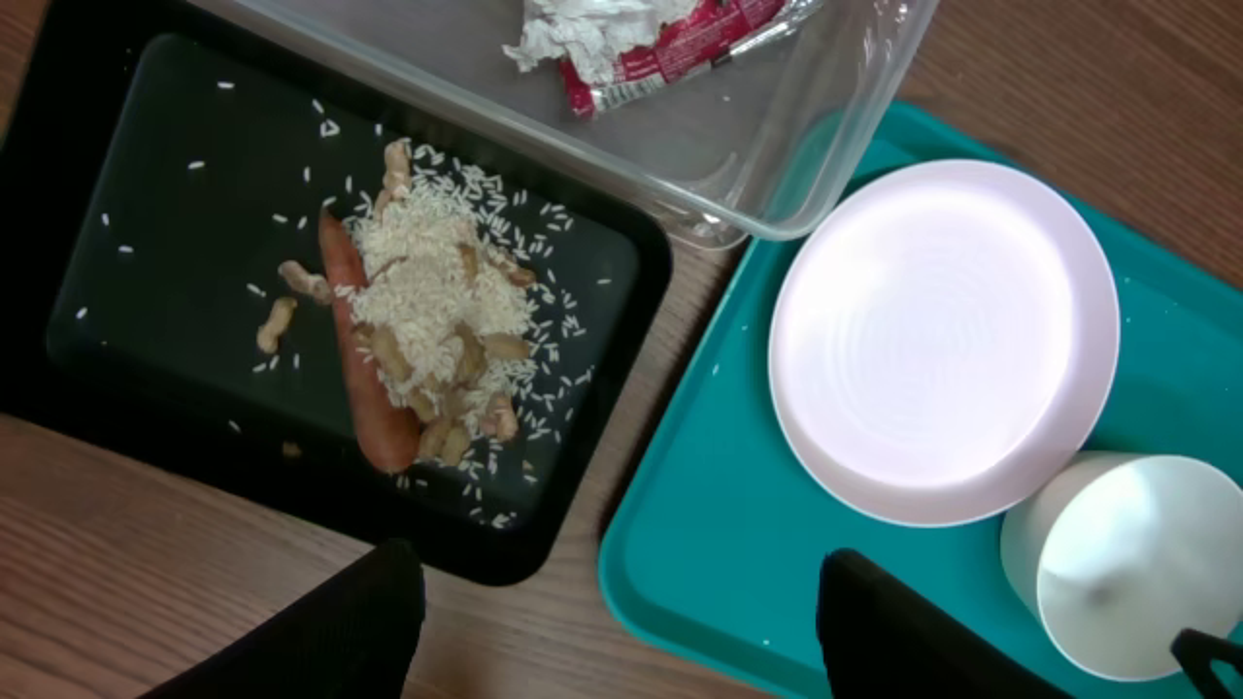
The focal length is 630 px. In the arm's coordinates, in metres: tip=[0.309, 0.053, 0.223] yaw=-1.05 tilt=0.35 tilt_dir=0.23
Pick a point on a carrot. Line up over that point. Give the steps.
Carrot: pixel (385, 426)
Spot straight below the gripper: (573, 364)
Gap right in the picture: about -0.088 m
Gap up in the picture: about -0.025 m
Picture right, in the arm's axes = (cos(yaw), sin(yaw)) = (cos(-1.05), sin(-1.05)) = (0.498, -0.867)
Picture up, in the arm's axes = (-sin(yaw), cos(yaw)) = (0.867, 0.498)
Move = gap right * picture right + gap up * picture up = -0.088 * (0.498, -0.867) + (-0.025) * (0.867, 0.498) = (-0.065, 0.064) m
Goal = tip + move = (0.309, 0.053) + (-0.065, 0.064) = (0.244, 0.117) m
Length of the move = sqrt((-0.065)^2 + 0.064^2) = 0.091 m
Already lined up (within 0.02 m)? 0.091 >= 0.02, so no
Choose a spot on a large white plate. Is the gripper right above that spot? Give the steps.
Large white plate: pixel (942, 342)
Spot straight below the gripper: (573, 364)
Gap right in the picture: about 0.195 m
Gap up in the picture: about 0.012 m
Picture right, in the arm's axes = (cos(yaw), sin(yaw)) = (cos(-1.05), sin(-1.05)) = (0.498, -0.867)
Picture up, in the arm's axes = (-sin(yaw), cos(yaw)) = (0.867, 0.498)
Move = gap right * picture right + gap up * picture up = 0.195 * (0.498, -0.867) + 0.012 * (0.867, 0.498) = (0.108, -0.163) m
Goal = tip + move = (0.309, 0.053) + (0.108, -0.163) = (0.417, -0.110) m
Length of the move = sqrt(0.108^2 + (-0.163)^2) = 0.196 m
Lined up (within 0.02 m)? 0.196 >= 0.02, so no
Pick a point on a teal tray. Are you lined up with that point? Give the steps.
Teal tray: pixel (727, 527)
Spot straight below the gripper: (573, 364)
Gap right in the picture: about 0.082 m
Gap up in the picture: about -0.090 m
Picture right, in the arm's axes = (cos(yaw), sin(yaw)) = (cos(-1.05), sin(-1.05)) = (0.498, -0.867)
Picture up, in the arm's axes = (-sin(yaw), cos(yaw)) = (0.867, 0.498)
Move = gap right * picture right + gap up * picture up = 0.082 * (0.498, -0.867) + (-0.090) * (0.867, 0.498) = (-0.037, -0.116) m
Goal = tip + move = (0.309, 0.053) + (-0.037, -0.116) = (0.272, -0.063) m
Length of the move = sqrt((-0.037)^2 + (-0.116)^2) = 0.122 m
Lined up (within 0.02 m)? 0.122 >= 0.02, so no
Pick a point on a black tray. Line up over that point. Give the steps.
Black tray: pixel (131, 377)
Spot straight below the gripper: (573, 364)
Gap right in the picture: about -0.214 m
Gap up in the picture: about -0.006 m
Picture right, in the arm's axes = (cos(yaw), sin(yaw)) = (cos(-1.05), sin(-1.05)) = (0.498, -0.867)
Picture up, in the arm's axes = (-sin(yaw), cos(yaw)) = (0.867, 0.498)
Move = gap right * picture right + gap up * picture up = -0.214 * (0.498, -0.867) + (-0.006) * (0.867, 0.498) = (-0.112, 0.183) m
Goal = tip + move = (0.309, 0.053) + (-0.112, 0.183) = (0.197, 0.236) m
Length of the move = sqrt((-0.112)^2 + 0.183^2) = 0.215 m
Already lined up (within 0.02 m)? 0.215 >= 0.02, so no
